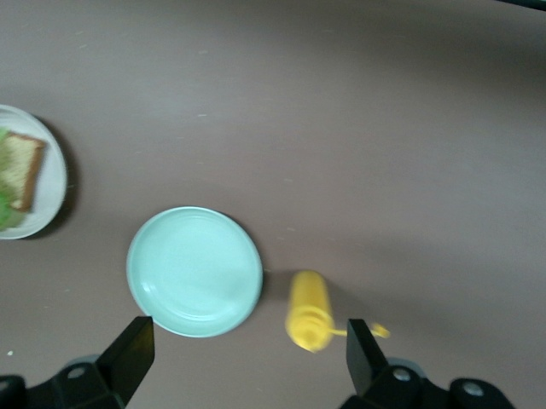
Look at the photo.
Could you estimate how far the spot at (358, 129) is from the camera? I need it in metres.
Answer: 0.462
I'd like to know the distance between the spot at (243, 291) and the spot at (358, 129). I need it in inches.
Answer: 11.4
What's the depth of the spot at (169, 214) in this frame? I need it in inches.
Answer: 18.9
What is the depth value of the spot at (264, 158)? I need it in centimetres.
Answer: 47.8
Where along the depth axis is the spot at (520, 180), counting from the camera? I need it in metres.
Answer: 0.453
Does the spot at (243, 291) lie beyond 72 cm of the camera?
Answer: No.
